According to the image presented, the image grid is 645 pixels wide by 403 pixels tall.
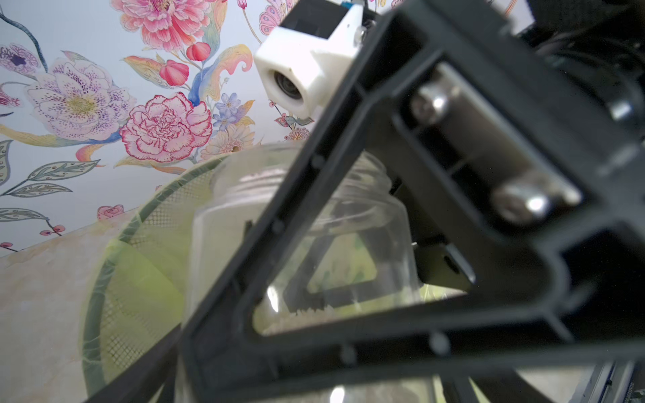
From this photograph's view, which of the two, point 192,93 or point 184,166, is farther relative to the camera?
point 184,166

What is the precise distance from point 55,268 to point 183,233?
0.401m

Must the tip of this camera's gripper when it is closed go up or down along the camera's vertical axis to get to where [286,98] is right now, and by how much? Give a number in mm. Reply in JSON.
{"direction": "up", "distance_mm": 99}

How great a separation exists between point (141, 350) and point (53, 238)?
0.472 meters

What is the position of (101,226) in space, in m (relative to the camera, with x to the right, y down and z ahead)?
(-0.446, 0.057, 0.462)

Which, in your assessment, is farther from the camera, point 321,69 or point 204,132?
point 204,132

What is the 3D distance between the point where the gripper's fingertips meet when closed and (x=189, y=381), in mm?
52

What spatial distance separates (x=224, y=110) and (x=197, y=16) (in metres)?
0.153

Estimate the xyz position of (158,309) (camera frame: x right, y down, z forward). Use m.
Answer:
(-0.138, 0.091, 0.193)

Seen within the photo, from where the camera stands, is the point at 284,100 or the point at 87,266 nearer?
the point at 284,100

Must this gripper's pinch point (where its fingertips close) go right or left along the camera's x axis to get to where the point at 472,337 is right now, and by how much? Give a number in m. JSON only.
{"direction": "right", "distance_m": 0.025}

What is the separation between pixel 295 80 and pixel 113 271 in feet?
0.584

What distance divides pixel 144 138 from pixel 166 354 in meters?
0.469

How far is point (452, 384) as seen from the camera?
8.2 centimetres

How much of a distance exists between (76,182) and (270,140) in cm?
37.5

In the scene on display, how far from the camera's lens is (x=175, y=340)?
0.075 m

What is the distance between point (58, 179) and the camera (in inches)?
15.13

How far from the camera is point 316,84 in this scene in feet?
0.350

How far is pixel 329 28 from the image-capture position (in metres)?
0.103

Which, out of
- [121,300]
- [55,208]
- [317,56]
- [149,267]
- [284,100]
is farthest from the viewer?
[55,208]

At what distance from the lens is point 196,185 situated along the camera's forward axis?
0.222 metres

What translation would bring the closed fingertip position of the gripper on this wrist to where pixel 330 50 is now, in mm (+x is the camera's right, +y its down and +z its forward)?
(5, -112, 6)

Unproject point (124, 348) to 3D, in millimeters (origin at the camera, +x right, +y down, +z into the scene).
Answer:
(-131, 96, 152)

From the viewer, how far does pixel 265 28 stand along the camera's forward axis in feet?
1.383

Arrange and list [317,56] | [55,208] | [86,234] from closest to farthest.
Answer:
[317,56] < [55,208] < [86,234]

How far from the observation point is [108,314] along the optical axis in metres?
0.150

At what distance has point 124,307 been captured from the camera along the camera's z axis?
0.161m
